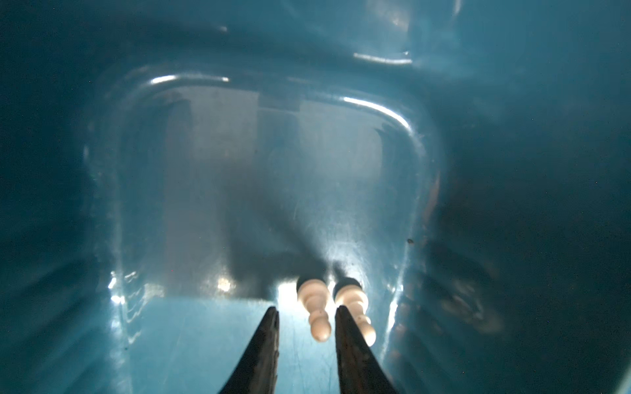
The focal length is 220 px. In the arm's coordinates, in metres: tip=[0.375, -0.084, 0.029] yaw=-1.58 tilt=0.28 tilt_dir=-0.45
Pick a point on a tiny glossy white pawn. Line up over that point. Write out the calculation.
Tiny glossy white pawn: at (314, 294)
Going straight down, the gripper lands at: (306, 321)
Gap right in the picture: about 0.005 m
Gap up in the picture: about 0.007 m
Picture right, in the arm's axes = (cos(yaw), sin(yaw)) = (cos(-1.58), sin(-1.58)) = (-0.009, -1.000)
Picture up, in the arm's axes = (-sin(yaw), cos(yaw)) = (1.000, -0.009)
Move = gap right * picture right + gap up * picture up = 0.005 * (-0.009, -1.000) + 0.007 * (1.000, -0.009) = (0.007, -0.005) m
Target = tip + move = (0.375, -0.084) + (0.007, -0.005) = (0.382, -0.089) m
Distance to move = sqrt(0.007^2 + (-0.005)^2) = 0.009 m
Lined up already (within 0.02 m)? 0.009 < 0.02, so yes
